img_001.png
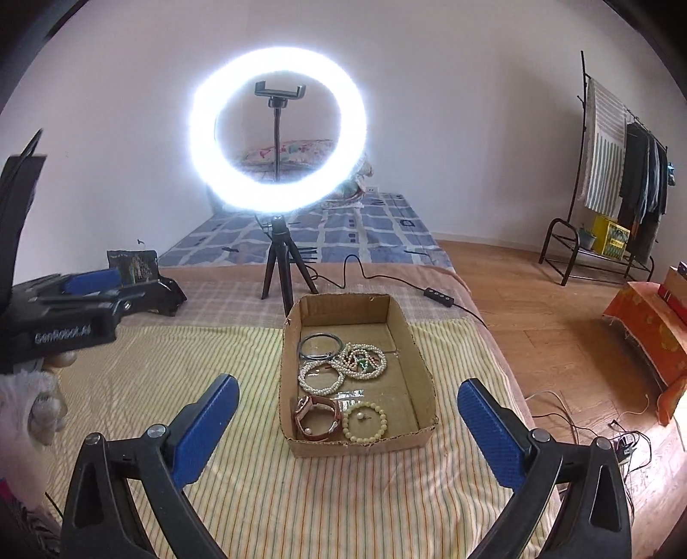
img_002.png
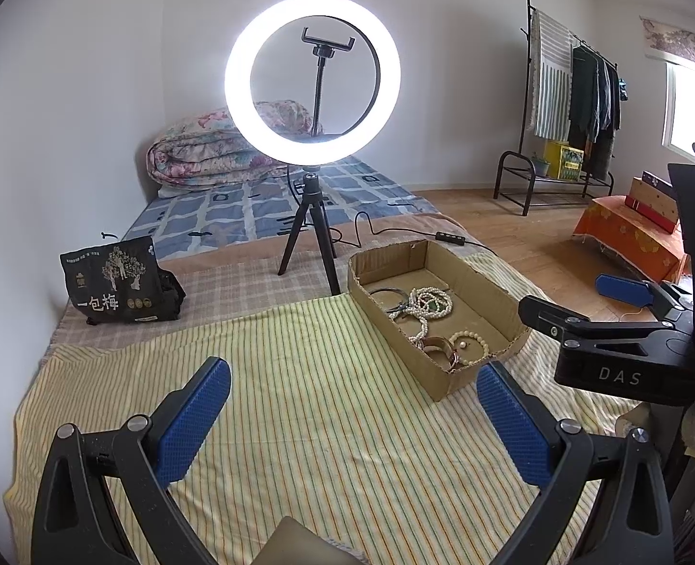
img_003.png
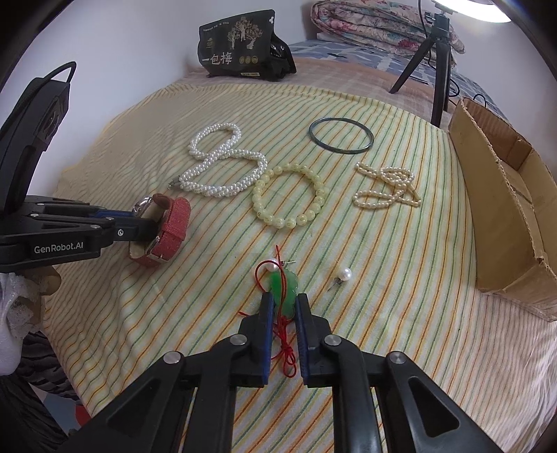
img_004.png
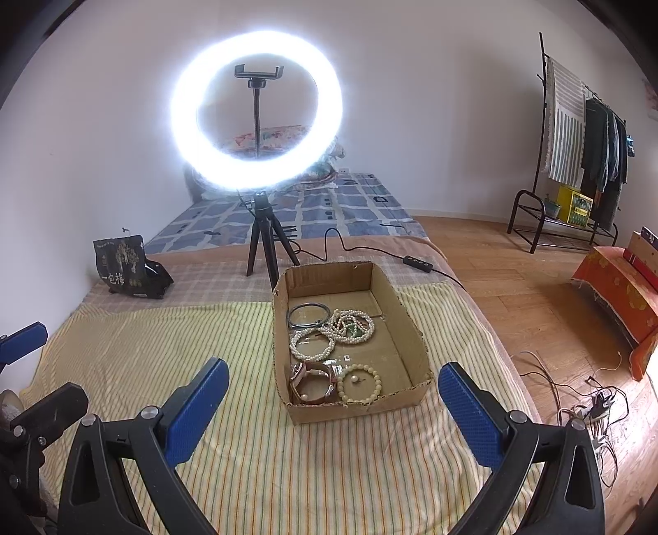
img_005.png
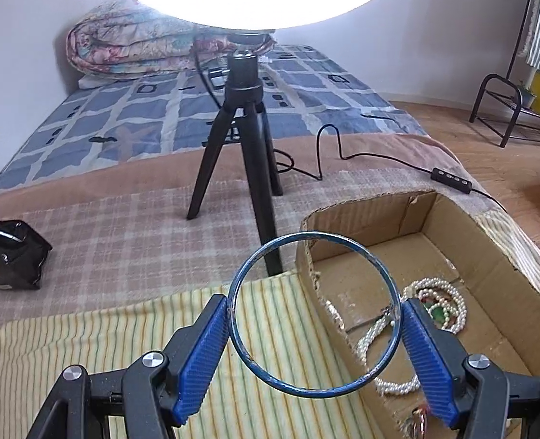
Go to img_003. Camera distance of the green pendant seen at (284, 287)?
Depth: 126 mm.
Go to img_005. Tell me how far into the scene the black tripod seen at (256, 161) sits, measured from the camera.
Maybe 244 mm.
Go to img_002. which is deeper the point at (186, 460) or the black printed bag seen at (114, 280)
The black printed bag seen at (114, 280), by depth.
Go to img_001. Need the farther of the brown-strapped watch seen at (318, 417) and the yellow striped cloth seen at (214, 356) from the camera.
The yellow striped cloth is deeper.
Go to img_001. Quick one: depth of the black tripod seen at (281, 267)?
450 mm or so.
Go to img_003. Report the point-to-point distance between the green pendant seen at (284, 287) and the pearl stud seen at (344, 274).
That's roughly 37 mm.
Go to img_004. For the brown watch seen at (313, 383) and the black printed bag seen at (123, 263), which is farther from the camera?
The black printed bag sits farther back.
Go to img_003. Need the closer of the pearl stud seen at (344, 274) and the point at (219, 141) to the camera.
The pearl stud seen at (344, 274), I think.
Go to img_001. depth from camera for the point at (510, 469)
Around 57 mm.
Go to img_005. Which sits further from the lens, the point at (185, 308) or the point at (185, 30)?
The point at (185, 30), I'd say.
